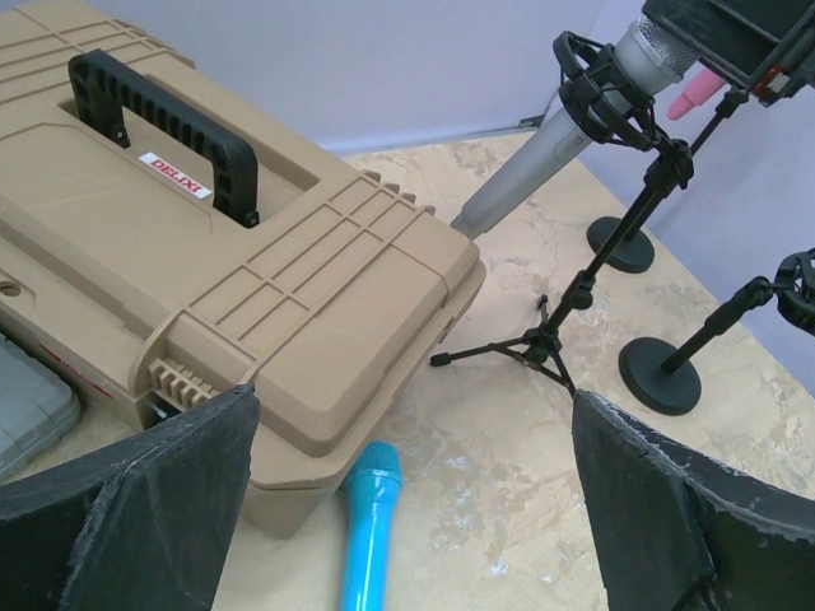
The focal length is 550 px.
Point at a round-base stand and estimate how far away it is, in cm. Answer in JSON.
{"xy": [667, 391], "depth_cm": 66.2}
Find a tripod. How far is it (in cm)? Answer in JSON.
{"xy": [671, 168], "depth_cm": 42.1}
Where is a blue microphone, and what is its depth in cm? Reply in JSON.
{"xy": [375, 477], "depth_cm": 45.8}
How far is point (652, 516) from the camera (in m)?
0.093
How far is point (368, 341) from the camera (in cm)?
32.8
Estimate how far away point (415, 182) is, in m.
0.795
